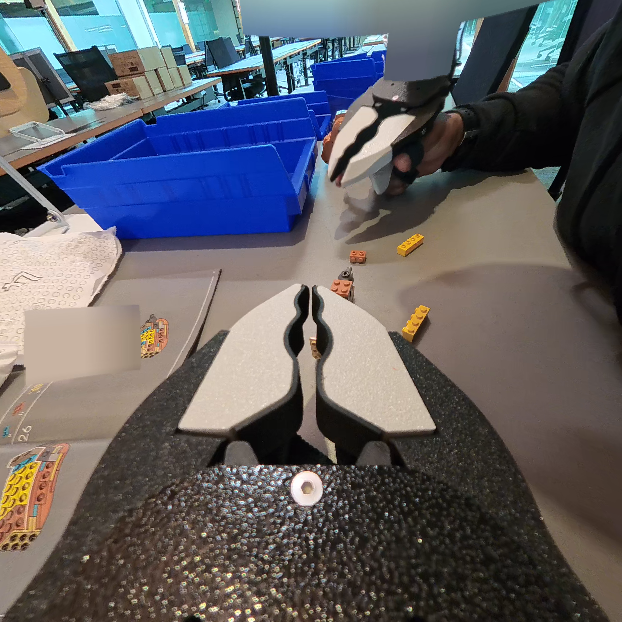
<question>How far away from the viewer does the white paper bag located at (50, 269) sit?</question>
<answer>~11.9 inches</answer>
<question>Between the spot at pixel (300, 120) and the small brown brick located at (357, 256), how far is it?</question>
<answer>~11.0 inches</answer>
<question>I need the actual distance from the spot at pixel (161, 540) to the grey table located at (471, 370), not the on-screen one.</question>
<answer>~7.7 inches</answer>
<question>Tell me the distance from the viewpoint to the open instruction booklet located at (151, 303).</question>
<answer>~10.7 inches</answer>
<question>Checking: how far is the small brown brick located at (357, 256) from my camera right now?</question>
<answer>~10.7 inches</answer>
